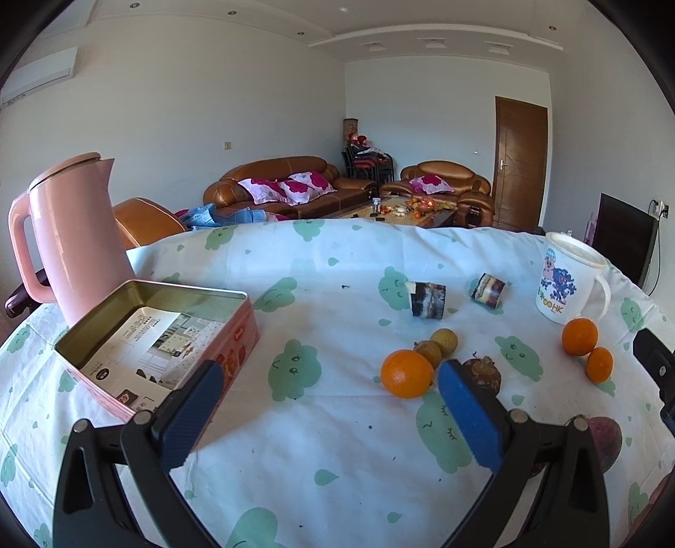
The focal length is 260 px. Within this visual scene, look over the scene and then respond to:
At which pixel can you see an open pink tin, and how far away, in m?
(169, 333), 0.246 m

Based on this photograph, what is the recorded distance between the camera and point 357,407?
0.175 metres

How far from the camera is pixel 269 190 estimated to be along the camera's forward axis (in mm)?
2245

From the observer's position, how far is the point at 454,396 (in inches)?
3.34

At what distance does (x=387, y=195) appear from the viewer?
3.234 m

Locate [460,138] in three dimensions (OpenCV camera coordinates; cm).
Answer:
(203.1, -234.1, 314.7)

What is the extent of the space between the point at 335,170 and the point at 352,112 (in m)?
1.410

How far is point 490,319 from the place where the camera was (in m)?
0.256

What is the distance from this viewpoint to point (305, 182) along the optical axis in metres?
2.759

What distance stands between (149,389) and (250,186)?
241.1 cm

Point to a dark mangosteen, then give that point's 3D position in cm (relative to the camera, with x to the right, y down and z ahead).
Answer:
(483, 373), at (11.9, 6.6, 16.6)

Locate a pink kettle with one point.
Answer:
[74, 240]

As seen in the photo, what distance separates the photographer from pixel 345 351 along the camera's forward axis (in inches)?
8.97

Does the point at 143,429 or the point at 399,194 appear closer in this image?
the point at 143,429

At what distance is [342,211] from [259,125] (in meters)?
1.805

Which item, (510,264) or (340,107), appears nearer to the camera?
(510,264)

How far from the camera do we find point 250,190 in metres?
2.252

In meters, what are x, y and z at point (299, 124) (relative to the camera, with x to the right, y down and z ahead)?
(-0.436, -2.329, 3.138)

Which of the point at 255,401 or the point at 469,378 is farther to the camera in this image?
the point at 255,401

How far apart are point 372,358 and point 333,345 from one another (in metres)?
0.037
